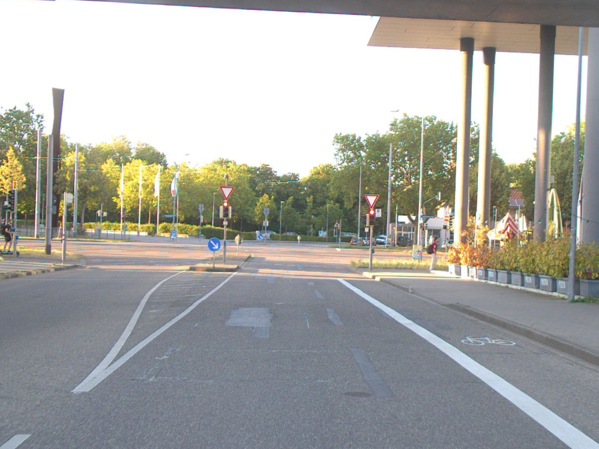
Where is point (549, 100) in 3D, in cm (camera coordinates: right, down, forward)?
(1053, -499, 3034)

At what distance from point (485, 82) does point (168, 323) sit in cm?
2691

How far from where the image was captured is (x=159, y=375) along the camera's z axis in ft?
26.1

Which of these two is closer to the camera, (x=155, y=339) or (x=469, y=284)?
(x=155, y=339)

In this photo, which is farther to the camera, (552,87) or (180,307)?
(552,87)

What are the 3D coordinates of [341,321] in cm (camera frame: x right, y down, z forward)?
(80, 173, 1354)

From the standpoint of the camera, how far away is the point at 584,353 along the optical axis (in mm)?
9402

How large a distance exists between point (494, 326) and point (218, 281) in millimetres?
13276

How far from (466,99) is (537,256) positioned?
570 inches

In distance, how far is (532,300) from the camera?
18.0m

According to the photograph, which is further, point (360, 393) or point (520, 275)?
point (520, 275)

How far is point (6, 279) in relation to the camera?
81.3ft

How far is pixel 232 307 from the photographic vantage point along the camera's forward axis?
15902 mm

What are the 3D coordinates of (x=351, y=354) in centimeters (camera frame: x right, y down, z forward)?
(68, 163, 943)

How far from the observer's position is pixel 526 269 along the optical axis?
21.6m

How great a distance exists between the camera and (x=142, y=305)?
16030 millimetres

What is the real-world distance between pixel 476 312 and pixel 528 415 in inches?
345

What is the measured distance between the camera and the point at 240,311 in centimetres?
1490

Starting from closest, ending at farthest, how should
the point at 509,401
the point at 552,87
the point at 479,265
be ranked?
the point at 509,401 < the point at 479,265 < the point at 552,87

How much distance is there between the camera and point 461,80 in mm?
34043

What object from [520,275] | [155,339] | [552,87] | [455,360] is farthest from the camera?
[552,87]

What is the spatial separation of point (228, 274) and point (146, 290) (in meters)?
9.02

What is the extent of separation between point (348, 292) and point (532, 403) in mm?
14363
